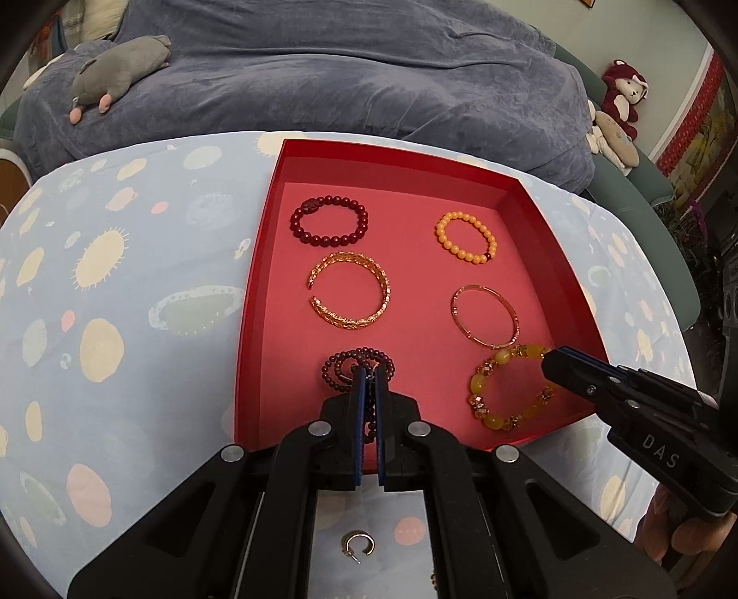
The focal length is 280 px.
line length the gold cuff at (351, 295) to the spot at (552, 251): 7.3 in
the gold cuff at (351, 295) z distance from camera: 7.7 in
spatial distance the spot at (445, 442) to the blue-covered sofa at (323, 69): 34.6 in
distance camera to the spot at (460, 459): 2.5 in
estimated depth of the spot at (445, 442): 2.8 in
depth of the blue-covered sofa at (323, 69): 23.5 in
distance camera to the spot at (335, 364): 6.6 in
the spot at (335, 364) distance from the spot at (170, 127): 30.6 in
